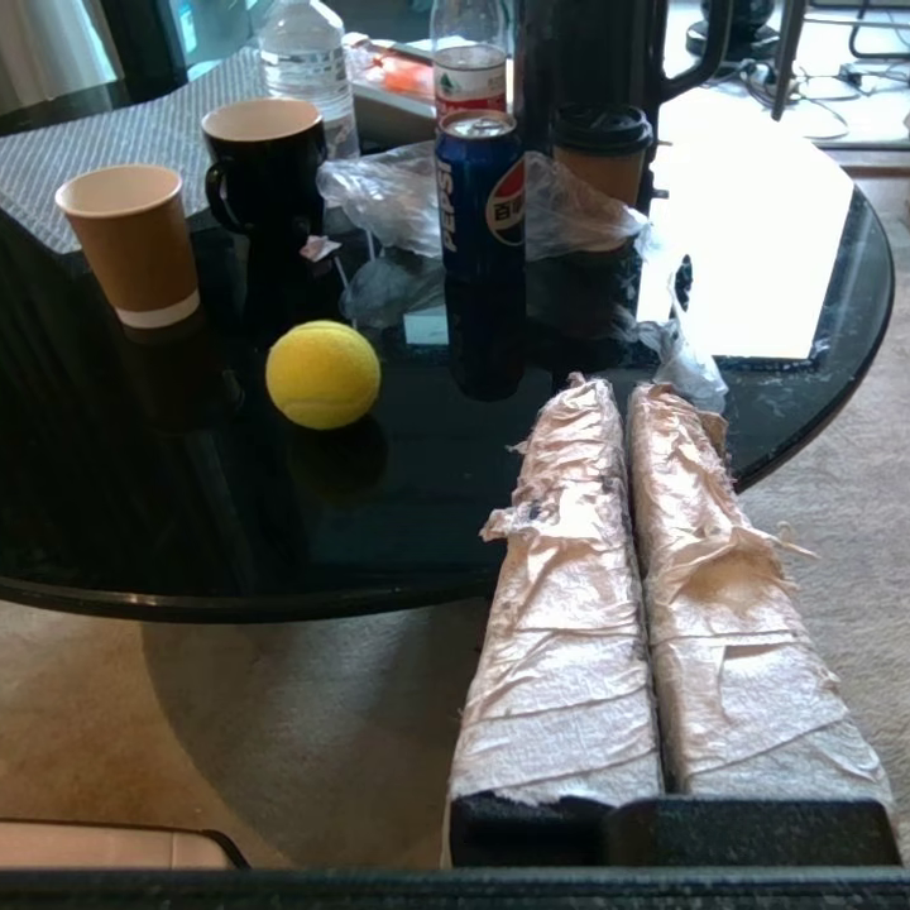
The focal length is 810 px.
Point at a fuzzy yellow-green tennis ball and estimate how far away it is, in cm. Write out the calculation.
Location: (320, 362)
Edges: (266, 374), (379, 374)
Size in the image = 379 - 266 = 113 px
True size ~ 6.7 cm
Depth = focal length * true size / size in the image = 810 * 6.7 / 113 = 48.0 cm
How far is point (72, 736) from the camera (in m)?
0.825
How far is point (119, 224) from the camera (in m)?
0.534
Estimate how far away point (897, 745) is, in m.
0.827
